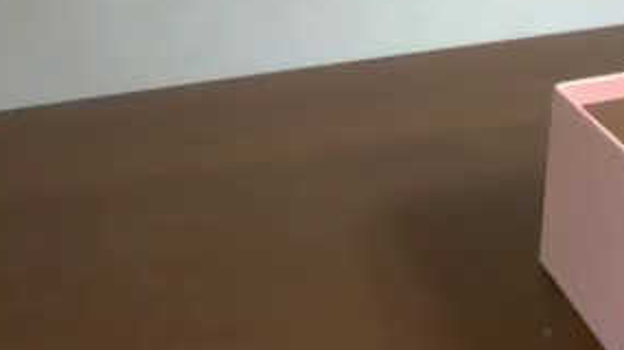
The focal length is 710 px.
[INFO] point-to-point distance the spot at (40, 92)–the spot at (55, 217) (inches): 7.7
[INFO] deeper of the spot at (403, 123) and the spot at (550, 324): spot at (403, 123)
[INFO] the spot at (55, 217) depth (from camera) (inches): 18.2
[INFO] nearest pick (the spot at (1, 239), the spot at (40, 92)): spot at (1, 239)
